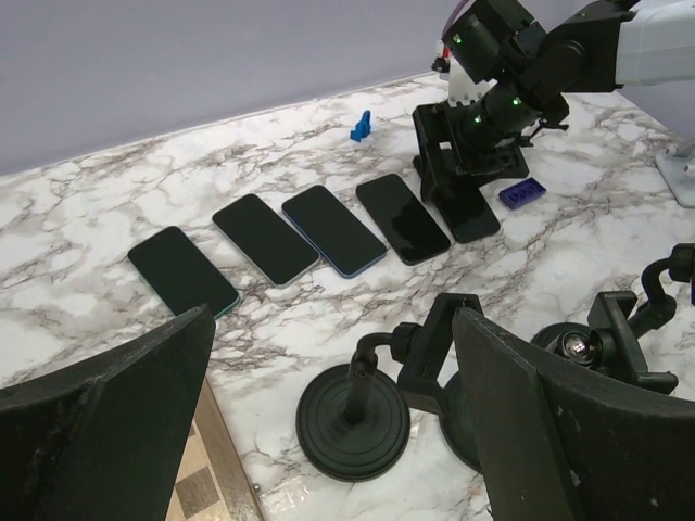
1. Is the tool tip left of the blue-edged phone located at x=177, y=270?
no
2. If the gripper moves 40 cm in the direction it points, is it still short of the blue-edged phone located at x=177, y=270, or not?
no
